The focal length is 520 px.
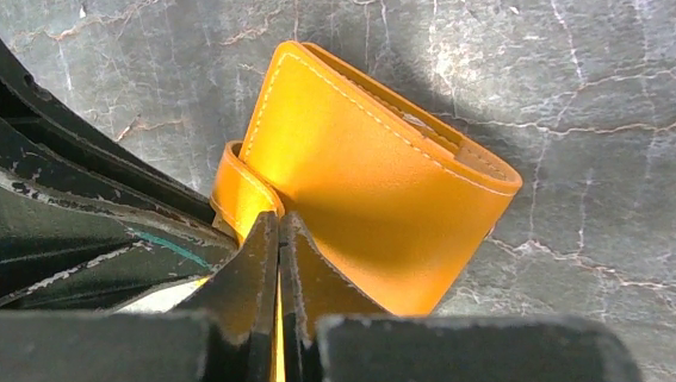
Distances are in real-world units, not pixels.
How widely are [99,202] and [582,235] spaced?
0.395ft

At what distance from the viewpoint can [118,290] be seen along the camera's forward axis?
157 mm

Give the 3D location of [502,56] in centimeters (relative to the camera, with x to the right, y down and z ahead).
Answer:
(4.0, -3.4, 13.1)

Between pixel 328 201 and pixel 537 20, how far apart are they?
68 mm

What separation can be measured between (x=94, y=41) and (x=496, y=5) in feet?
0.560

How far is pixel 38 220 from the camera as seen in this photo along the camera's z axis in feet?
0.426

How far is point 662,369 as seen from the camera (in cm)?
13.0

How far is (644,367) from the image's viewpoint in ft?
0.431

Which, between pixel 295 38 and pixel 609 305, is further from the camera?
pixel 295 38

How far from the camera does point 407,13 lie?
0.140 m

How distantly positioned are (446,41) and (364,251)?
0.197ft

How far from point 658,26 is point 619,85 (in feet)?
0.045

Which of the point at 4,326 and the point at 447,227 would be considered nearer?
the point at 4,326

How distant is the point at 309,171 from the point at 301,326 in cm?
7.5

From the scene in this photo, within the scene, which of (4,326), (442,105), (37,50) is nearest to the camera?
(4,326)

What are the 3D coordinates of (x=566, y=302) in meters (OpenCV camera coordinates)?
(0.057, 0.028, 0.137)

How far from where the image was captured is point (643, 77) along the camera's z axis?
11.7 centimetres

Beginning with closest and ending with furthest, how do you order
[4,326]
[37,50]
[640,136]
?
[4,326], [640,136], [37,50]

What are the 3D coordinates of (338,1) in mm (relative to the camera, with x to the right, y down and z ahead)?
(0, -56, 150)

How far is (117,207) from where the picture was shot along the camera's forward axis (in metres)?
0.133

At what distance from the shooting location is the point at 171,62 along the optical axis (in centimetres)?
19.2

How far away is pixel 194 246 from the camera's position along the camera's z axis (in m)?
0.158

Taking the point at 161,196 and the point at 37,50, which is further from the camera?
the point at 37,50
